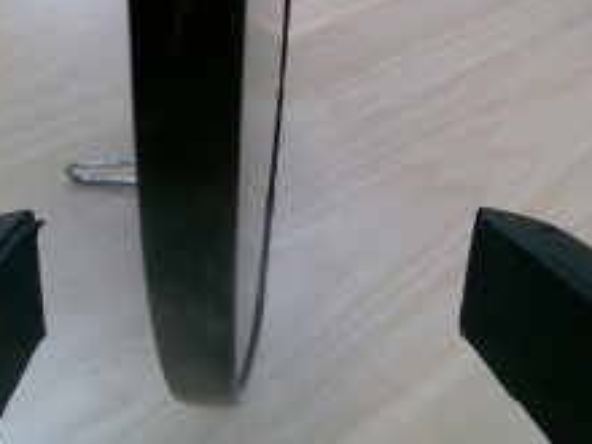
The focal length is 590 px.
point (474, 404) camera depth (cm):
23.6
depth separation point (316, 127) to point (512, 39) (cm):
5.7
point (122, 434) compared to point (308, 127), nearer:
point (122, 434)
